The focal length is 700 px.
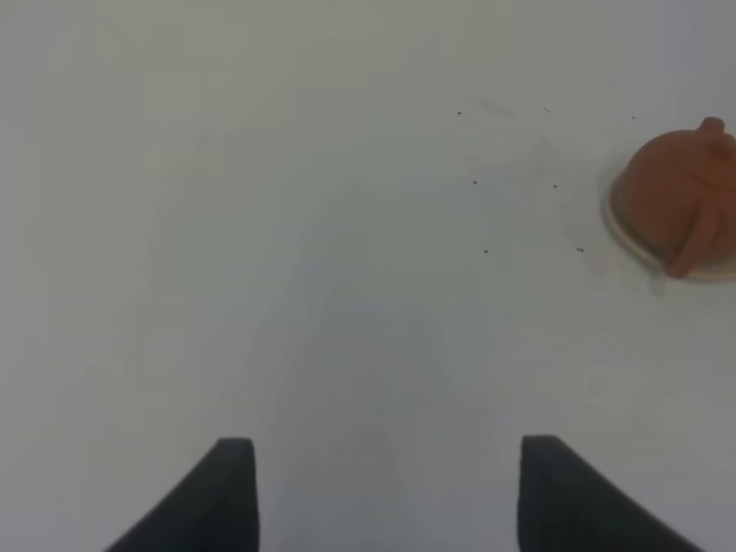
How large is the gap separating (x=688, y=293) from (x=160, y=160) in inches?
13.00

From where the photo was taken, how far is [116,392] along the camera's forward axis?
0.359 metres

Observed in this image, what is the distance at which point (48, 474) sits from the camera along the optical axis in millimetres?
333

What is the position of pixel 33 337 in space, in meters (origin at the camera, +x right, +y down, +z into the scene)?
(-0.177, 0.035, 0.376)

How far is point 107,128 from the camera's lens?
0.468 meters

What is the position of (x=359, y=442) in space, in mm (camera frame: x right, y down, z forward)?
(-3, 84, 349)

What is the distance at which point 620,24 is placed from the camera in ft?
1.739

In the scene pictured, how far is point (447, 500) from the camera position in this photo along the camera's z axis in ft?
1.089

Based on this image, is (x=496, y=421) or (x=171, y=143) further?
(x=171, y=143)

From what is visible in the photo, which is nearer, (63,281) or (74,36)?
(63,281)

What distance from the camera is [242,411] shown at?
0.356m

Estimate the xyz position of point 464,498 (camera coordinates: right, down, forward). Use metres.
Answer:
(0.046, 0.107, 0.333)

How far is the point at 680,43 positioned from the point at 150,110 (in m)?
0.384

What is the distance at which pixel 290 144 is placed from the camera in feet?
1.524

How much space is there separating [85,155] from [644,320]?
35.5cm

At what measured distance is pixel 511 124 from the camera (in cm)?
47.5

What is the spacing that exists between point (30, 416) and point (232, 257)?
0.441ft

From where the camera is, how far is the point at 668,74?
1.645 feet

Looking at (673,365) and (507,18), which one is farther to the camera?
(507,18)

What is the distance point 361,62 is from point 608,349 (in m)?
0.270

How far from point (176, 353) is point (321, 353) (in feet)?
0.252
